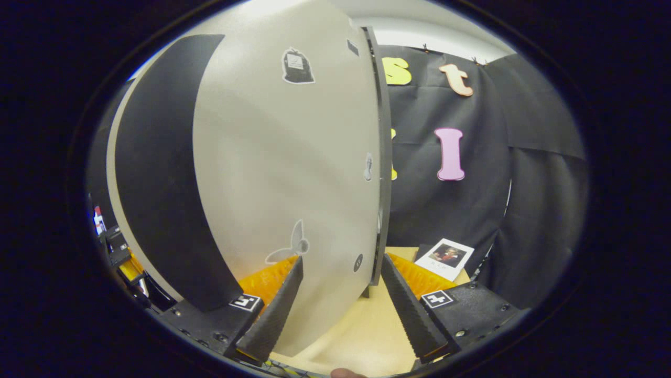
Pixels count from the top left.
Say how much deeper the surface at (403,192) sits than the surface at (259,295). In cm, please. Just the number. 67.6
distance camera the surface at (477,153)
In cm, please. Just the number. 59.0
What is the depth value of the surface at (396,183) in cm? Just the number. 75.2
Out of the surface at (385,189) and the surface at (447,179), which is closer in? surface at (385,189)
